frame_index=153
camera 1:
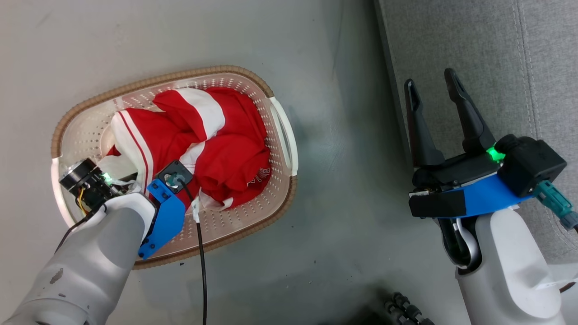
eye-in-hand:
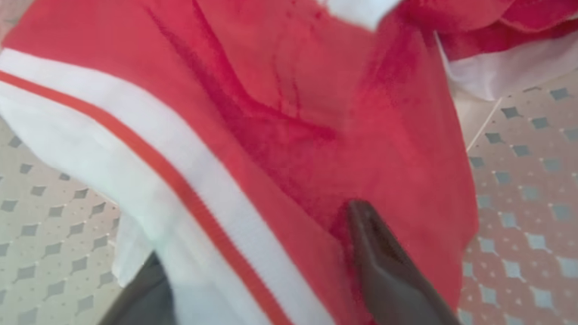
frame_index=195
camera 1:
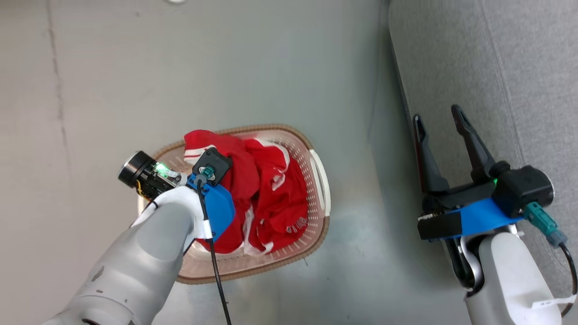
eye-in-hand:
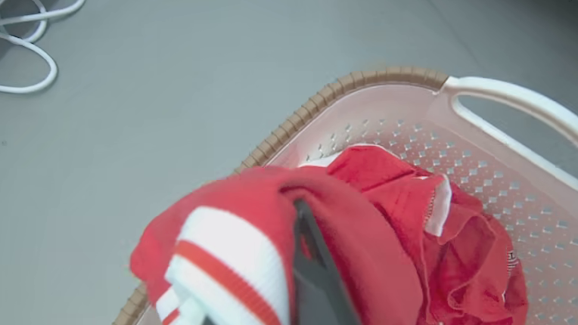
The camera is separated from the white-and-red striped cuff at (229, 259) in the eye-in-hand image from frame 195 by 68 mm.
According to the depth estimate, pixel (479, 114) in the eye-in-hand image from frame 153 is 154 mm from the camera.
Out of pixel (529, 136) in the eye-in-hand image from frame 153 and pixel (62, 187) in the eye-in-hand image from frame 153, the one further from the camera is pixel (62, 187) in the eye-in-hand image from frame 153.
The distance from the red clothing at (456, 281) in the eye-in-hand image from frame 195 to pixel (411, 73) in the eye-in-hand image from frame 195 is 144 mm.
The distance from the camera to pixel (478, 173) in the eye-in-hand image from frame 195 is 265 mm.
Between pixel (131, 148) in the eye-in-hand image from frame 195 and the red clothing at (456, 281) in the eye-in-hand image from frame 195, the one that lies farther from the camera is pixel (131, 148) in the eye-in-hand image from frame 195.
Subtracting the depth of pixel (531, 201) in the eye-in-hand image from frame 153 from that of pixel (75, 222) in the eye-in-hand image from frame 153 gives 42 mm.
